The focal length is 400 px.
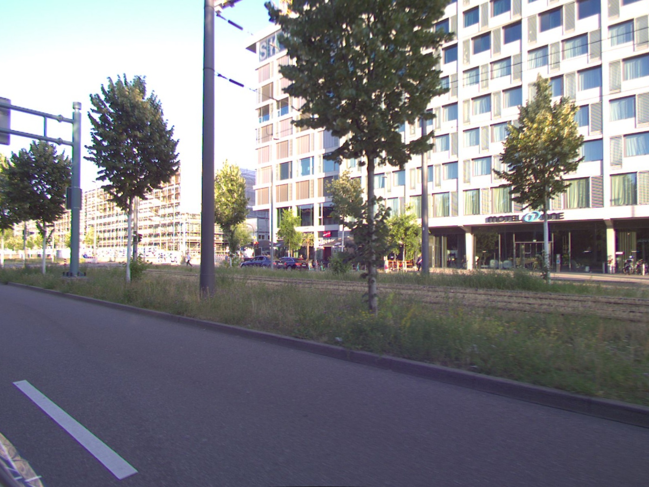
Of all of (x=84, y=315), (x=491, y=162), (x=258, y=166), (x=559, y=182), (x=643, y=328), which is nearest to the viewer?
(x=643, y=328)

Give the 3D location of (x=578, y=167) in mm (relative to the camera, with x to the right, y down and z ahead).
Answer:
(8995, -2619, 14392)

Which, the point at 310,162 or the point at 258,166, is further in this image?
the point at 258,166

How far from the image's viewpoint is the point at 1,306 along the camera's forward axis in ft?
36.8

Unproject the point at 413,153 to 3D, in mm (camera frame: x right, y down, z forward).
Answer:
(1587, -1554, 7215)

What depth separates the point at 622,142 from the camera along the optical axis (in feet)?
100

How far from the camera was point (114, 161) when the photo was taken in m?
13.8

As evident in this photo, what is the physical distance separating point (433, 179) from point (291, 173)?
23391 mm

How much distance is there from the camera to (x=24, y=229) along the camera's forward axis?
32646 mm

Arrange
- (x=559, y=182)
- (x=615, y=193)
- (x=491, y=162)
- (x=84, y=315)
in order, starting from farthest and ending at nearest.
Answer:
1. (x=491, y=162)
2. (x=615, y=193)
3. (x=559, y=182)
4. (x=84, y=315)

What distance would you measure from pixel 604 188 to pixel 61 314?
1397 inches

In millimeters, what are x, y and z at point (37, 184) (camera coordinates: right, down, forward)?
(-13773, -2749, 19295)

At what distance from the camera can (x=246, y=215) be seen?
28510mm

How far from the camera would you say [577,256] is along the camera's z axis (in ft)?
252

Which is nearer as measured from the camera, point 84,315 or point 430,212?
point 84,315

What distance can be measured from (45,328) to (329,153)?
251 inches

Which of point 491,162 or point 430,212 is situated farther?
point 430,212

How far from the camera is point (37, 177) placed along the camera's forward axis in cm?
2055

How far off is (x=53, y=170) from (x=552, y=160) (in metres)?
22.4

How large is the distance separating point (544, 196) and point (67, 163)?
2223 centimetres

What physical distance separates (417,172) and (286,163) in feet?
73.8

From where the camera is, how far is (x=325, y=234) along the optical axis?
173ft

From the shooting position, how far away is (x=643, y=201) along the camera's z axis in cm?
2967
